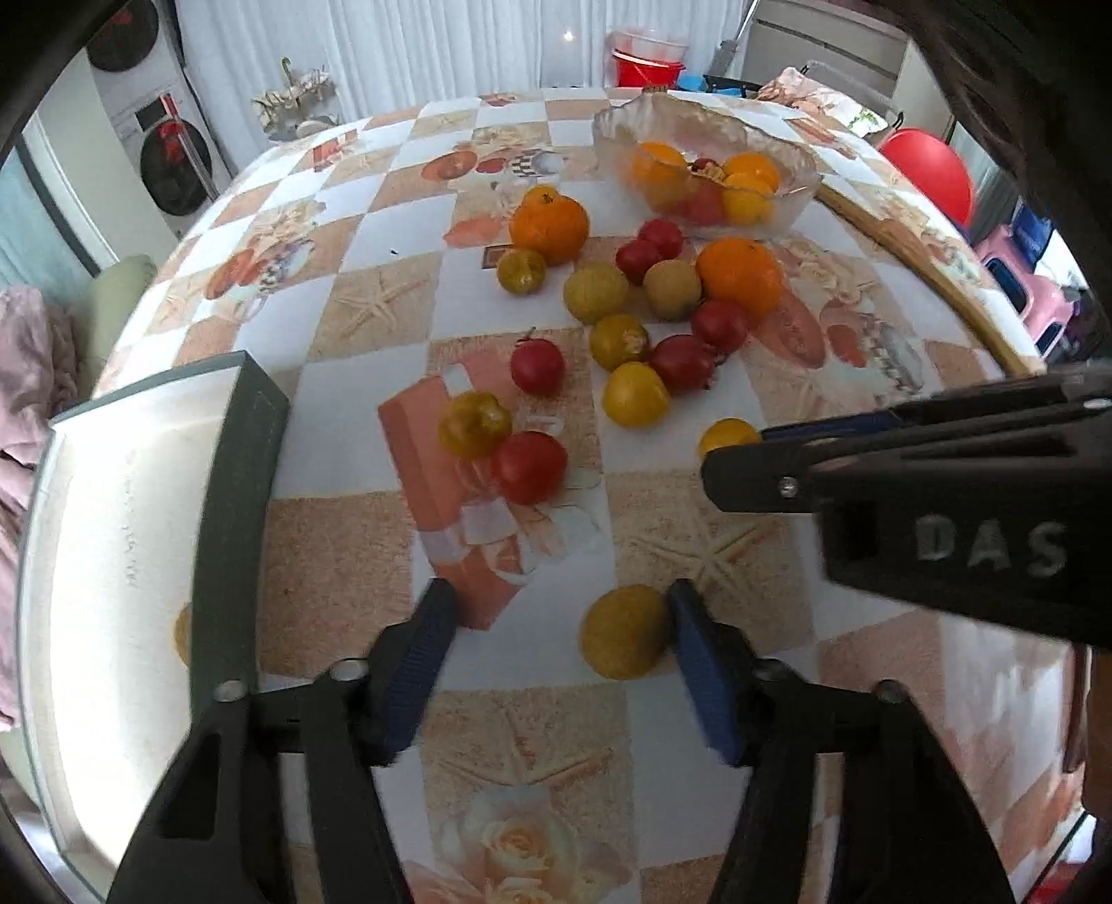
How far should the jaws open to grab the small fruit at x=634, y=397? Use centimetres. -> approx. 2.1cm
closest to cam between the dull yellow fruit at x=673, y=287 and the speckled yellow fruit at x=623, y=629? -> the speckled yellow fruit
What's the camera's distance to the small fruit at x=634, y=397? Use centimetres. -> approx. 13.5cm
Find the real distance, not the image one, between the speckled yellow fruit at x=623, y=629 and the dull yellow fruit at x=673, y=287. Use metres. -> approx. 0.127m
